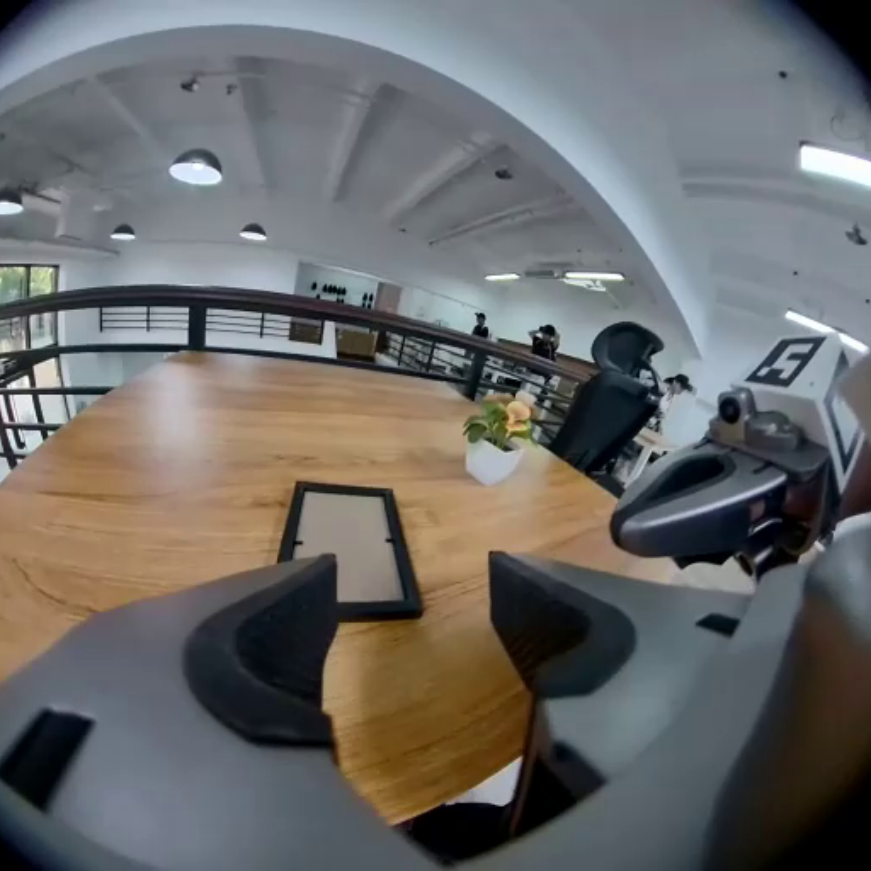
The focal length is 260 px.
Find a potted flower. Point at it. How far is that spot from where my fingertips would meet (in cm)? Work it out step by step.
Where the fingertips would meet: pixel (431, 549), depth ≈ 11.0 cm
Potted flower: pixel (494, 434), depth ≈ 36.4 cm
Forward = object depth − fingertip depth = 36.4 − 11.0 = 25.4 cm
Right of the fingertips ≈ 10.9 cm
Down from the fingertips ≈ -5.0 cm
Total distance = √(forward² + right² + down²) = √(25.4² + 10.9² + (-5.0)²) = 28.1 cm
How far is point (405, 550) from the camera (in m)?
0.23
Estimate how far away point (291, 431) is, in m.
0.39
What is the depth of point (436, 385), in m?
1.02
